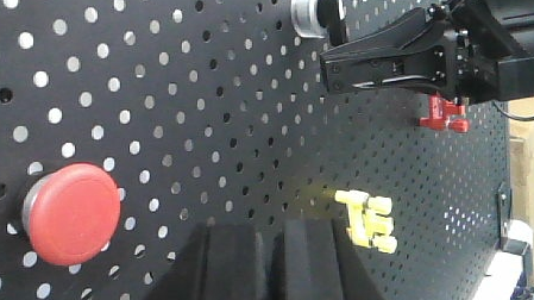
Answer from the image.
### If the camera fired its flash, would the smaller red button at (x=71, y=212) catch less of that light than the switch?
no

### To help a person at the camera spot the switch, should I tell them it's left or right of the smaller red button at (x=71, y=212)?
right

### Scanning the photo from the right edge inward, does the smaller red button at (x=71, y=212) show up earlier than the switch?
no

